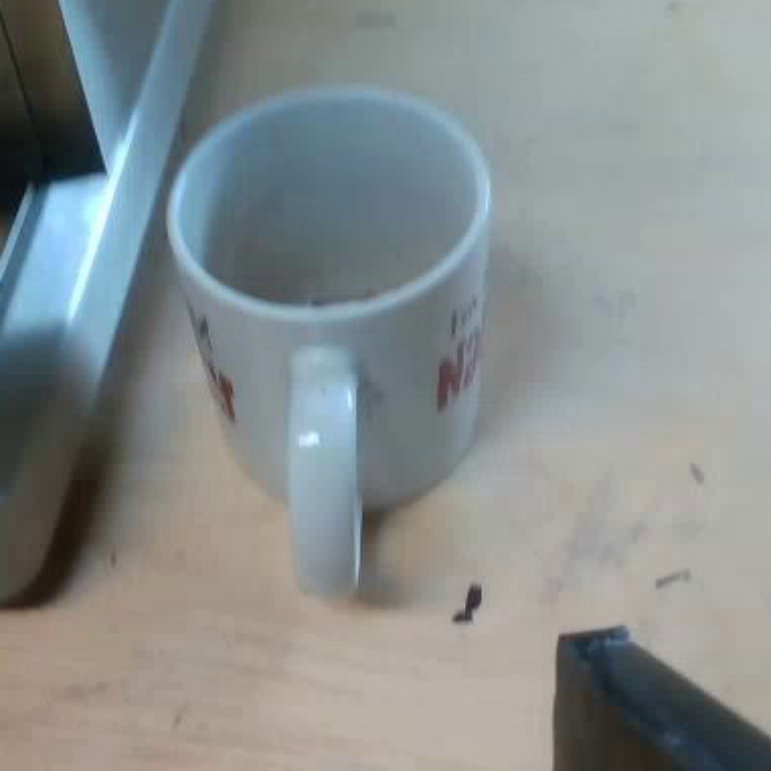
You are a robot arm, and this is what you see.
<question>Please work out how wide the white mug is. Use centimeters. Tell me briefly.</question>
<answer>Maybe 7.8 centimetres.</answer>
<question>Tell me the distance from the viewpoint to the wooden counter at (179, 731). Use centimeters. Answer in a sentence.</question>
<answer>It's 34.1 centimetres away.</answer>
<question>how long the white mug is? Use centimeters. Answer in a sentence.</question>
<answer>It comes to about 13.5 centimetres.</answer>
